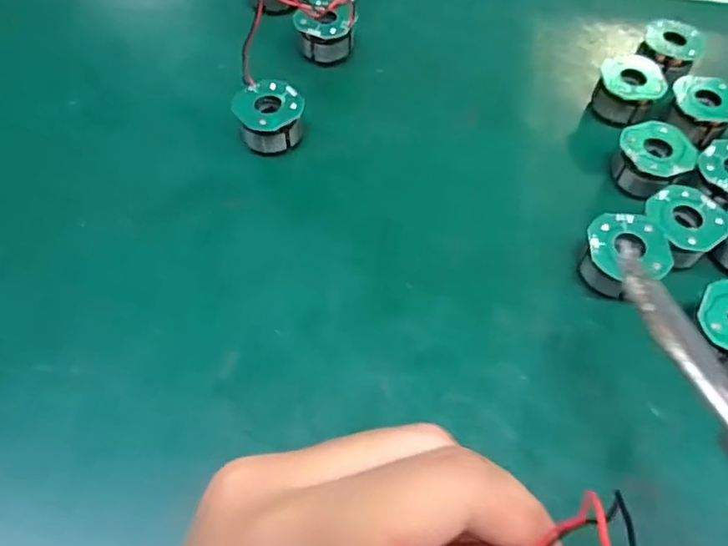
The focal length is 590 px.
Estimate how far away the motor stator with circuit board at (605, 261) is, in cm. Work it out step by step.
Edge pixels: (578, 262), (674, 261)
Physical size ≈ 3.8 cm
Size in the image = √((674 - 578)² + (262 - 261)²) = 96 px
Distance = focal length · physical size / size in the image = 590 · 3.8 / 96 = 23.4 cm
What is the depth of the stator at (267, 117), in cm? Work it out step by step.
Edge pixels: (267, 79), (267, 155)
Physical size ≈ 3.6 cm
Size in the image = 155 - 79 = 76 px
Distance = focal length · physical size / size in the image = 590 · 3.6 / 76 = 27.9 cm
